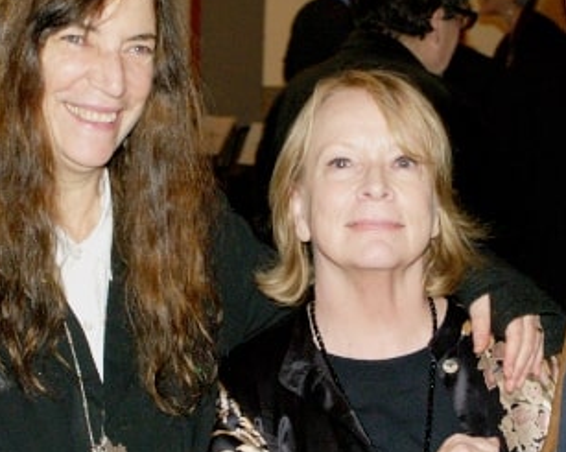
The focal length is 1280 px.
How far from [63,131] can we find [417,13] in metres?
2.29

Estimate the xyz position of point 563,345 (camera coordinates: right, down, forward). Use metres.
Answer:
(0.44, 0.19, 1.98)

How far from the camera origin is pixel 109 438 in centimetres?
202

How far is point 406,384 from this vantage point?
6.84 feet

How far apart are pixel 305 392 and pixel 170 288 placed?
0.97 feet

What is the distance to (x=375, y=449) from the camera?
2.01 meters

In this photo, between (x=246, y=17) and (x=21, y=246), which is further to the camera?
(x=246, y=17)

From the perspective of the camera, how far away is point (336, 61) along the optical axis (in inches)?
156

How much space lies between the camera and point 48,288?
2024 mm

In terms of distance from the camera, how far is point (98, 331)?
6.93ft

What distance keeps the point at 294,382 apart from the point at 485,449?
1.08 feet

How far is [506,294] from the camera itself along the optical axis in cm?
217

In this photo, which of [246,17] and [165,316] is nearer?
[165,316]

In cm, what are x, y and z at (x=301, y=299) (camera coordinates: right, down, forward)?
(3, 13, 223)

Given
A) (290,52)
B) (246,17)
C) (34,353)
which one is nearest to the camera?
(34,353)

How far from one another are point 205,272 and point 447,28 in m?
2.21

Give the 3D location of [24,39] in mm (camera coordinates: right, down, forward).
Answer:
(-397, -287, 2002)

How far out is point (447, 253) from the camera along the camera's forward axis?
87.7 inches

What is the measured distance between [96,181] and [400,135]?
53 cm

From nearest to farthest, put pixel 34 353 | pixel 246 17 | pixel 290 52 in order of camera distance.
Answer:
1. pixel 34 353
2. pixel 290 52
3. pixel 246 17

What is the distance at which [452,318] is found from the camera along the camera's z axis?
2.17 metres

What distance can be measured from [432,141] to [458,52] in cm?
307
